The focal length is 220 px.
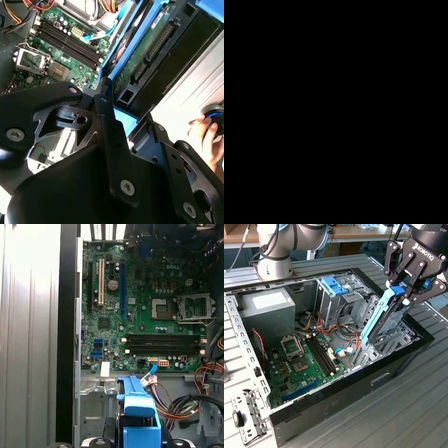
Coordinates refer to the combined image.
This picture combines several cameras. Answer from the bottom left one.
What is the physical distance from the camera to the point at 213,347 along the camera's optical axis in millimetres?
410

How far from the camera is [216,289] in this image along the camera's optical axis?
39.9 centimetres

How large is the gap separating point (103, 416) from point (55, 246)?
13.67 inches

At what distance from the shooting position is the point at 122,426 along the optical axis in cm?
12.3

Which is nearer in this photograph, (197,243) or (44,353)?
(197,243)

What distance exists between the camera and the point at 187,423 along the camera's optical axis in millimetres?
417

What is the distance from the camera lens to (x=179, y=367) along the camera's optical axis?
0.413 m

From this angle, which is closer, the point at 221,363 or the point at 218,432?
the point at 218,432

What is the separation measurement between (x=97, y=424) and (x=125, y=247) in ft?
1.135

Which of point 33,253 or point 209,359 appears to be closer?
point 209,359

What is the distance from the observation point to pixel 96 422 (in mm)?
415

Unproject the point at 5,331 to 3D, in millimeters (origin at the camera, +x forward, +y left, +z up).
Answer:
(430, 205, 9)

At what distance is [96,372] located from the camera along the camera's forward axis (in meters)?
0.415

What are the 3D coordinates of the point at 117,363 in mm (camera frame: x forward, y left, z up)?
(411, -11, -52)

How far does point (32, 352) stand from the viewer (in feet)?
1.406

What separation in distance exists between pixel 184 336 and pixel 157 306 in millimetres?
76

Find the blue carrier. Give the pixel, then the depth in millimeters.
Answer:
[138,429], 118 millimeters

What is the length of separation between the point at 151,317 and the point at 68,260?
20.7cm
